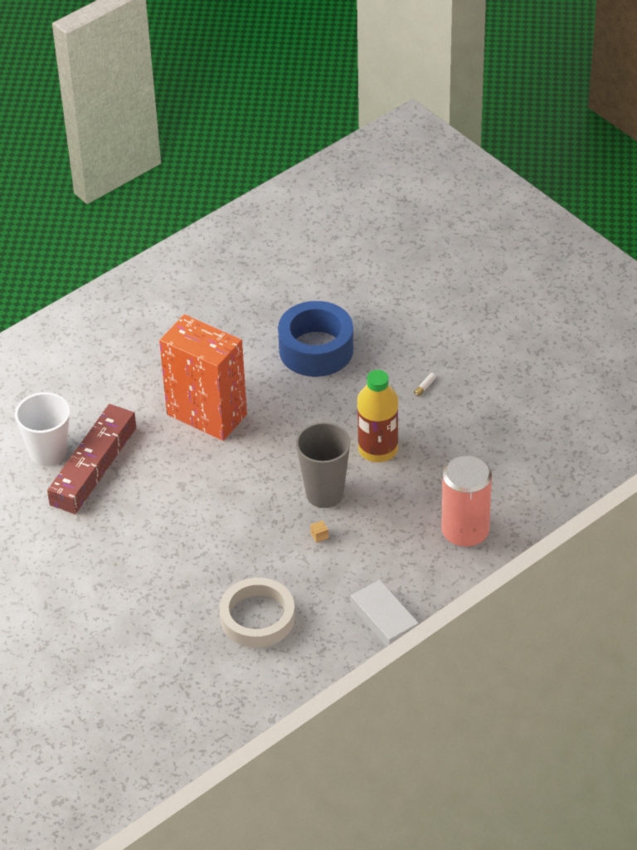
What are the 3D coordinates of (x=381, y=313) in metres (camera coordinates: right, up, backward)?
(0.096, 0.168, -3.653)

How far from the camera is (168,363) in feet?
11.256

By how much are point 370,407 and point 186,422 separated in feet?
0.966

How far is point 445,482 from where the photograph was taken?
10.707 feet

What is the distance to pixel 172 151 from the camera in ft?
16.936

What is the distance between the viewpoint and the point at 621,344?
3596 mm

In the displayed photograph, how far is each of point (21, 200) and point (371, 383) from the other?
1.893 metres

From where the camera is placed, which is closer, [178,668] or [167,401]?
[178,668]

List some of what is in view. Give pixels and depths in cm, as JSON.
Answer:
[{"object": "battery", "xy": [425, 384], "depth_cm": 353.6}, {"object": "cup", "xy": [323, 462], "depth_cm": 330.6}]

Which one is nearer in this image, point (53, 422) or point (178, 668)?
point (178, 668)

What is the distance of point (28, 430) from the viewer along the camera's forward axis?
3.392 m

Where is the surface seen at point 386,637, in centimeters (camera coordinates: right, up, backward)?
(9.1, -28.2, -320.8)

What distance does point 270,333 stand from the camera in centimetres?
362.9

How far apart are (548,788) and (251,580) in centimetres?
48.5

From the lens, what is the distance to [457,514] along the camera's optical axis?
10.785ft

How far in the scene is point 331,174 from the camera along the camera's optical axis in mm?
3869

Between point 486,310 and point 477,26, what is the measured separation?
98.9 cm
